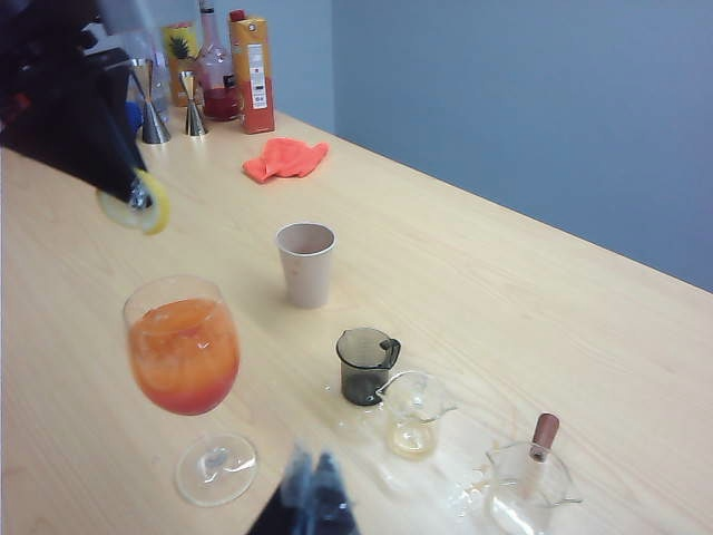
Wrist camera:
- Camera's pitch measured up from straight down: 54 degrees
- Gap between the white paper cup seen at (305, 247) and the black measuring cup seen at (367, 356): 4.1 in
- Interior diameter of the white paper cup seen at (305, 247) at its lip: 2.7 in
